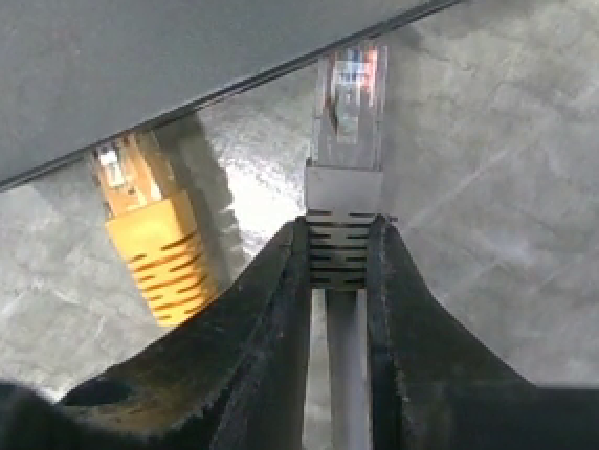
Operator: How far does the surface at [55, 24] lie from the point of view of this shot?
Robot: Close to 0.134 metres.
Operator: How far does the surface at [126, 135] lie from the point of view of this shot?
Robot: Close to 0.141 metres.
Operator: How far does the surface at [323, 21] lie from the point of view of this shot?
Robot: Close to 0.126 metres.
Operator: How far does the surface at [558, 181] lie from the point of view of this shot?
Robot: Close to 0.148 metres.
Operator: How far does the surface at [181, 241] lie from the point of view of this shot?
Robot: Close to 0.148 metres.
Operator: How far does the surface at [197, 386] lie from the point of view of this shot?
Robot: Close to 0.081 metres.
